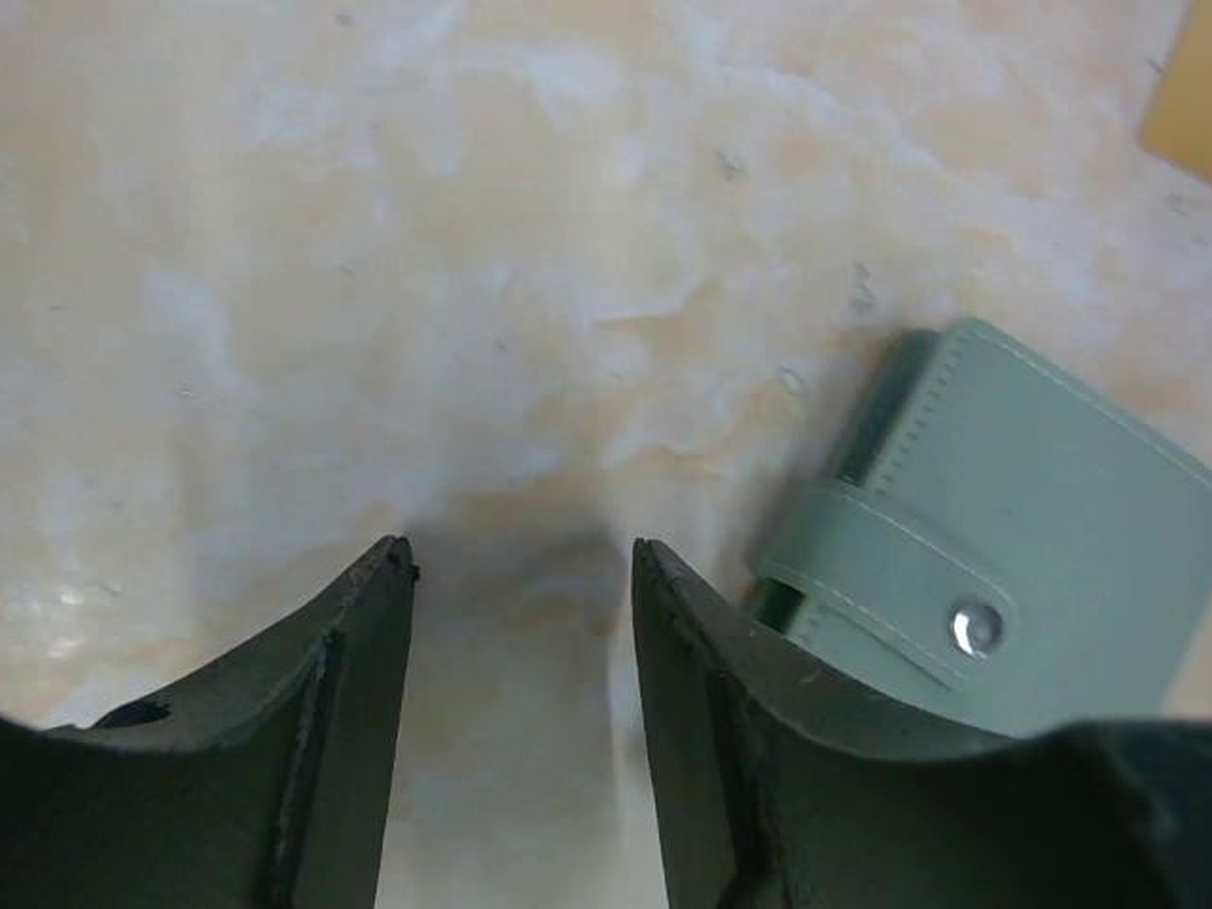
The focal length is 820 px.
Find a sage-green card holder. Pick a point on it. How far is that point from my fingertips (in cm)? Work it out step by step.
Where the fingertips would meet: at (521, 561), depth ≈ 14.9 cm
Sage-green card holder: at (995, 559), depth ≈ 14.6 cm
Forward = object depth − fingertip depth = 14.6 − 14.9 = -0.3 cm
Right of the fingertips ≈ 8.5 cm
Down from the fingertips ≈ 0.0 cm
Straight-line distance = √(forward² + right² + down²) = √((-0.3)² + 8.5² + 0.0²) = 8.5 cm
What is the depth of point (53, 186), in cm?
15.3
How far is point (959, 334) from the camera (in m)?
0.151
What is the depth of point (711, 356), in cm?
16.5
